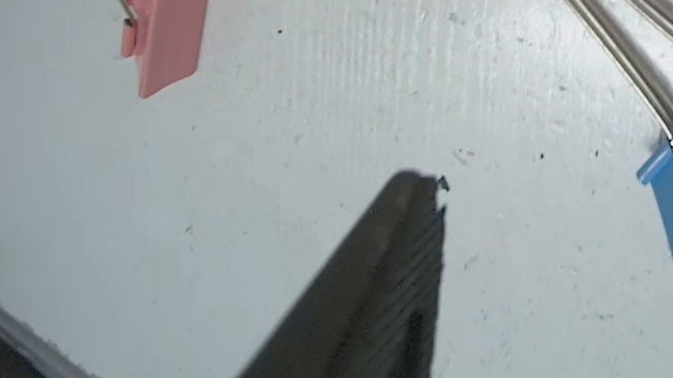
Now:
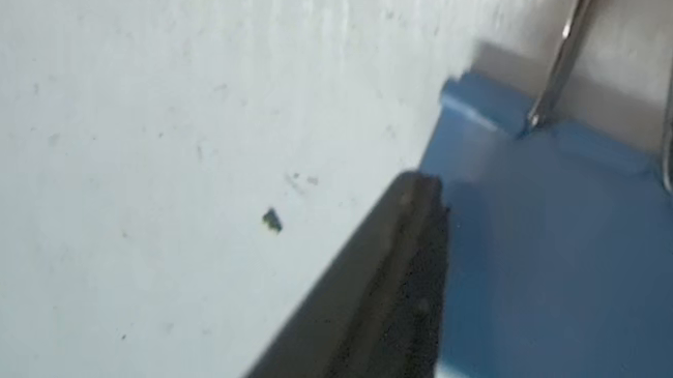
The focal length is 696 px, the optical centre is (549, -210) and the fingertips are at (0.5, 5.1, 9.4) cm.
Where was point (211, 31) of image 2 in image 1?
[409, 56]
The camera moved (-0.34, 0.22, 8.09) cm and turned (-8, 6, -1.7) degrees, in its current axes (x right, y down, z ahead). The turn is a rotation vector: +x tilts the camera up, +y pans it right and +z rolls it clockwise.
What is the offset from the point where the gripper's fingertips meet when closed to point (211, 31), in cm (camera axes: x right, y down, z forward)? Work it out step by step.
Same point in image 1: (409, 56)
Lens distortion: small
Without the rotation = (409, 56) rotated by (8, -6, 1.7) degrees = (332, -50)
Parallax in x = 332 - 211 = 121 px
Pixels from centre = 332 - 549 = -217 px
Depth = (focal length * move right - pixels from centre * move ahead) / parallax = (696 * (-0.34) - (-217) * 8.09) / 121 = (-236.64 - (-1755.53)) / 121 = 1518.89 / 121 = 12.6 cm
Right of the camera ≈ -6.2 cm
Down from the camera ≈ 4.1 cm
Offset = (right, down, depth) - fingertips = (-6.2, 4.1, 12.6) - (0.5, 5.1, 9.4) = (-6.7, -1.0, 3.2) cm
Between the fingers? no
